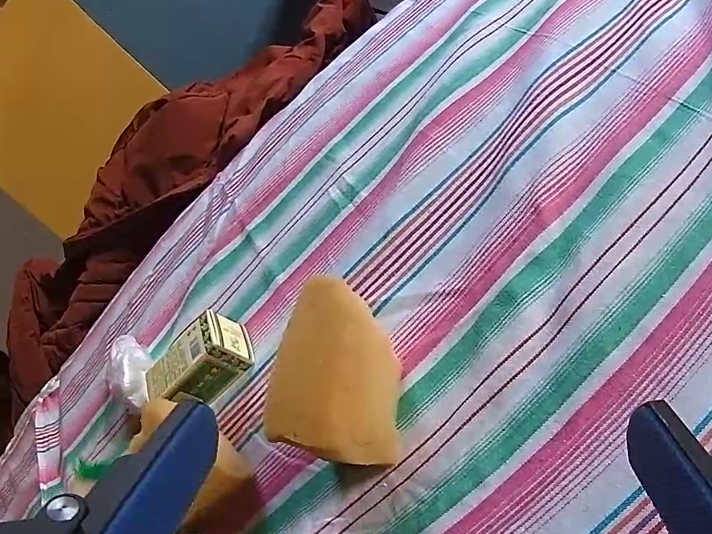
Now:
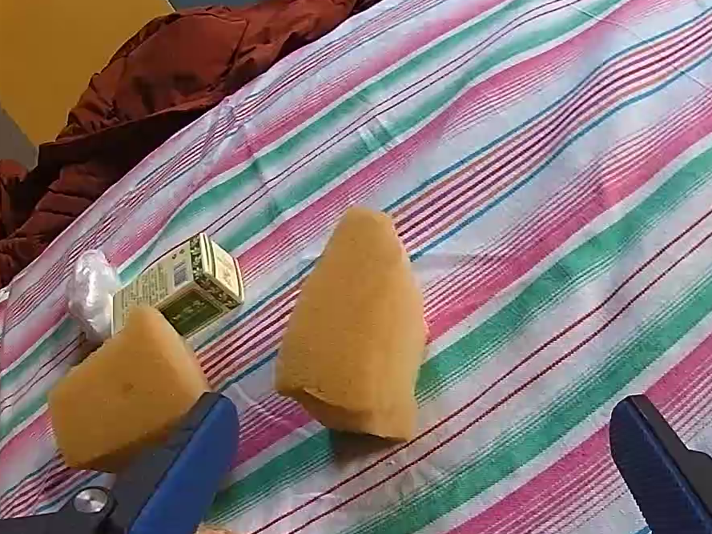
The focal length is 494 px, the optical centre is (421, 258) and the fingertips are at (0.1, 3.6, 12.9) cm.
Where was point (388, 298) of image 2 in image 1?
[349, 349]
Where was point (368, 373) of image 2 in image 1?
[333, 416]
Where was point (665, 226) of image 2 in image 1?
[602, 233]
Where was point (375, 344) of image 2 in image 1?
[339, 390]
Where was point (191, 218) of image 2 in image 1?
[203, 293]
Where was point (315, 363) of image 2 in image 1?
[290, 413]
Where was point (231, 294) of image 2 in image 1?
[242, 358]
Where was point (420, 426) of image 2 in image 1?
[403, 451]
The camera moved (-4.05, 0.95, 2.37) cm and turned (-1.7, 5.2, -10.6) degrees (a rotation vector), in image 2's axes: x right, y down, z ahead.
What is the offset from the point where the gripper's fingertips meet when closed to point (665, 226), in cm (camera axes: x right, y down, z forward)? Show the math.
In image 1: (602, 233)
Lens distortion: too large to triangulate
Depth by eye ~ 18.7 cm
Right of the camera ~ 10.1 cm
Down from the camera ~ -1.4 cm
From the fingertips = (right, down, depth) - fingertips = (10.1, -1.4, 18.7) - (0.1, 3.6, 12.9) = (10.0, -5.0, 5.8) cm
Between the fingers? no
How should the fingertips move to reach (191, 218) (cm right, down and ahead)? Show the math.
In image 1: (203, 293)
Lens distortion: large, but it mostly cancels out here
Without the rotation = (203, 293) rotated by (1.7, -5.2, 10.6) degrees = (146, 233)
Shift in x = 146 - 191 = -45 px
Pixels from centre = 146 - 421 = -275 px
Depth = (focal length * move right - pixels from centre * move ahead) / shift = (494 * (-4.05) - (-275) * 2.37) / (-45) = (-2000.7 - (-651.75)) / (-45) = -1348.95 / (-45) = 30.0 cm
Right of the camera ~ -15.2 cm
Down from the camera ~ -2.7 cm
From the fingertips = (right, down, depth) - fingertips = (-15.2, -2.7, 30.0) - (0.1, 3.6, 12.9) = (-15.3, -6.3, 17.1) cm
Between the fingers? no
